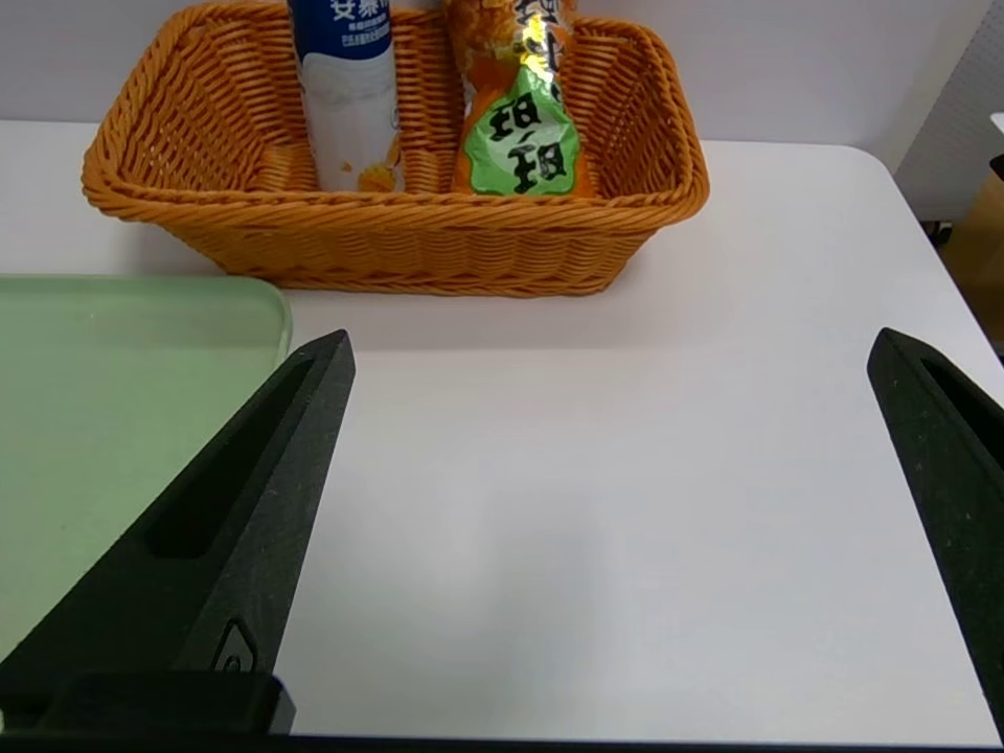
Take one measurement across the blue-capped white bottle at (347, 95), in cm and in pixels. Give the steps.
Real size ≈ 4.6 cm
Edges: (303, 99), (395, 91)
Size in the image = √((395 - 303)² + (99 - 91)²) = 92 px
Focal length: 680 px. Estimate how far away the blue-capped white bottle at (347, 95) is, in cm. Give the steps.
Distance from the camera = focal length · real size / size in the image = 680 · 4.6 / 92 = 34.0 cm
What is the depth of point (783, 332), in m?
0.40
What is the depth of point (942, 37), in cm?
46.1
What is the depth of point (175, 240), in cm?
40.8
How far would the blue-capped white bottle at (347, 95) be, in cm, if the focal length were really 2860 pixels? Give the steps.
Distance from the camera = focal length · real size / size in the image = 2860 · 4.6 / 92 = 143.0 cm
